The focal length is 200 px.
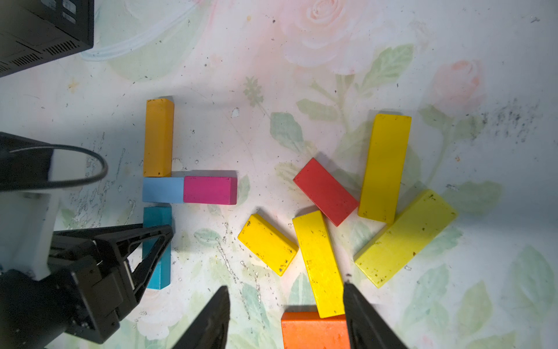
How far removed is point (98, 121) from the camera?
290mm

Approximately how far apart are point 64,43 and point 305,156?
0.393 m

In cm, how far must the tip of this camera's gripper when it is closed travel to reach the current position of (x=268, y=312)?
14.4

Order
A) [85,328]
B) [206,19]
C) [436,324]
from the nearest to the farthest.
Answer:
[85,328]
[436,324]
[206,19]

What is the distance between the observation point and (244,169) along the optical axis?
0.226m

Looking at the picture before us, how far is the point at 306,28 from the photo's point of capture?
215 mm

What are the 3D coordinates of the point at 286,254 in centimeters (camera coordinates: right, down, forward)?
(0.6, 7.0, 19.5)

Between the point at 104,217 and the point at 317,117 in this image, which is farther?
the point at 104,217

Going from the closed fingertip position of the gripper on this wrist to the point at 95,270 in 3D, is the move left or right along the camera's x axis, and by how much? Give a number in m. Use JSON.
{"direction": "left", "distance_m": 0.134}

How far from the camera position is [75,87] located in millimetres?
307

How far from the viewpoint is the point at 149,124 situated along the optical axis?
244mm

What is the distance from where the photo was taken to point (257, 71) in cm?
22.8

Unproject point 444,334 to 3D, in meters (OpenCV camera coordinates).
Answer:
(0.144, 0.127, 0.170)

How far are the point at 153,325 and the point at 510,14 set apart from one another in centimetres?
47.9

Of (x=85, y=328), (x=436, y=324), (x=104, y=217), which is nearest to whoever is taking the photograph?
(x=85, y=328)

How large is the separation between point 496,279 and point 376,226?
98 millimetres

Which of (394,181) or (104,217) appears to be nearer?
(394,181)

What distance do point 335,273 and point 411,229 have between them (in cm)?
7.5

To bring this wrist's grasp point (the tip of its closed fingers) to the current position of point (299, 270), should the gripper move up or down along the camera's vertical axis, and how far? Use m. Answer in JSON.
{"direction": "down", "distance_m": 0.038}

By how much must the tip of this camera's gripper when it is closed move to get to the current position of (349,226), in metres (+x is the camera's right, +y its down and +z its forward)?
(0.069, -0.007, 0.099)

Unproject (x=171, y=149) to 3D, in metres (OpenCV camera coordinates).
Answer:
(-0.138, -0.035, 0.251)

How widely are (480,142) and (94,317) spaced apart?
0.332m

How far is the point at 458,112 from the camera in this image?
0.575ft

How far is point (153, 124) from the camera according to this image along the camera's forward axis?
242 mm

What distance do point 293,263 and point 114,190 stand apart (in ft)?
0.875

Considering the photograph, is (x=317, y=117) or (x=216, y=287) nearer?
(x=317, y=117)

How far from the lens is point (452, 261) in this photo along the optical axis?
17.1cm
